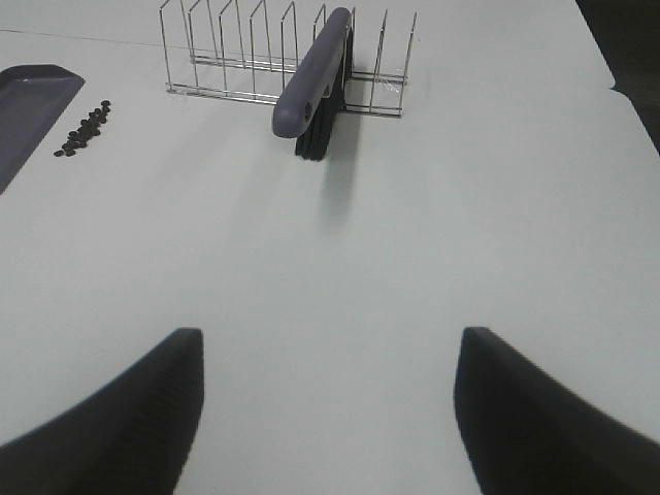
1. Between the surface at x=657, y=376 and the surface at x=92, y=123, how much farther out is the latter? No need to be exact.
Approx. 0.20 m.
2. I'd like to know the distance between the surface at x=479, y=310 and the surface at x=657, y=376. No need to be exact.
Approx. 0.14 m.
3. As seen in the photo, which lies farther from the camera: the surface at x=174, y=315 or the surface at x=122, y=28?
The surface at x=122, y=28.
